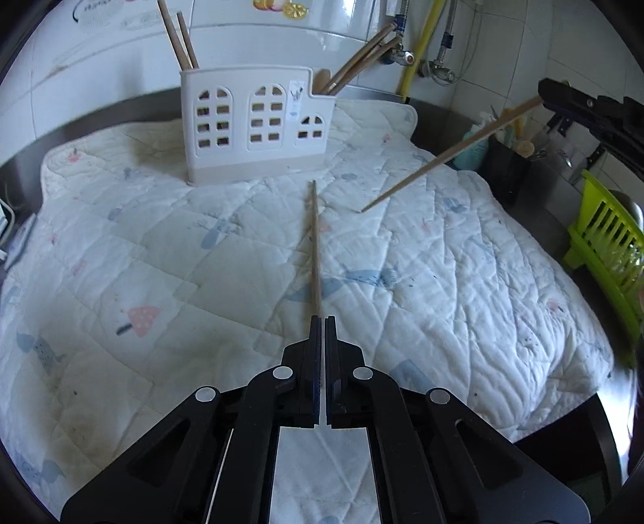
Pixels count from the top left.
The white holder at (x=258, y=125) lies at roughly 251 mm from the camera.
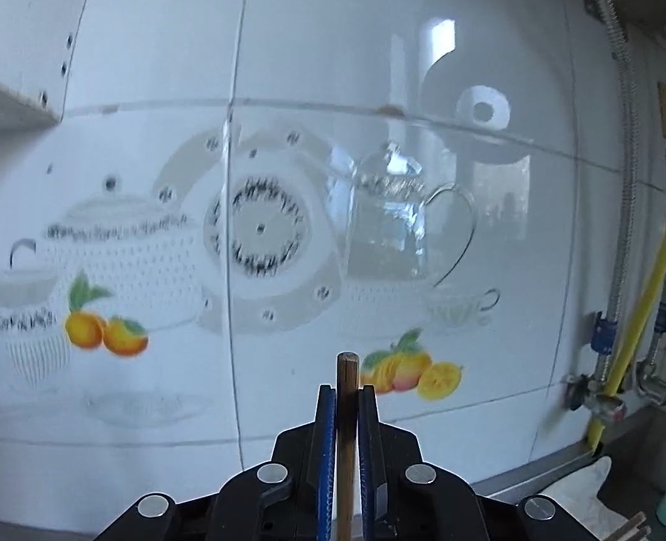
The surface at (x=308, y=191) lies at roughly 269 mm from the camera.
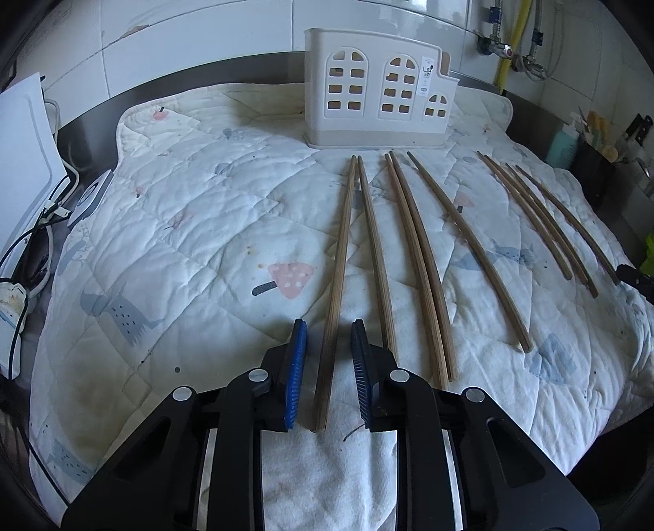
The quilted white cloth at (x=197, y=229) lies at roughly 173 mm from the camera.
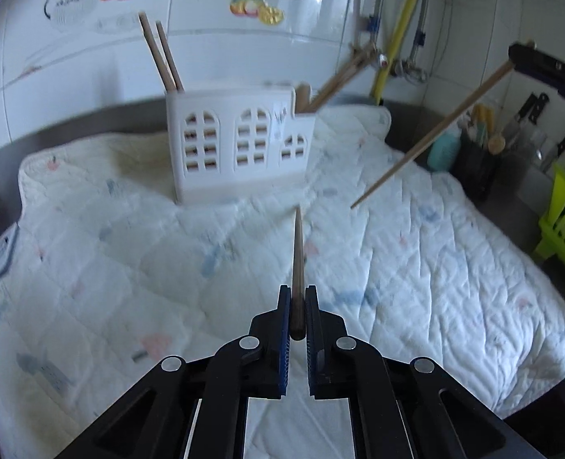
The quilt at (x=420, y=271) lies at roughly 256 mm from the camera.
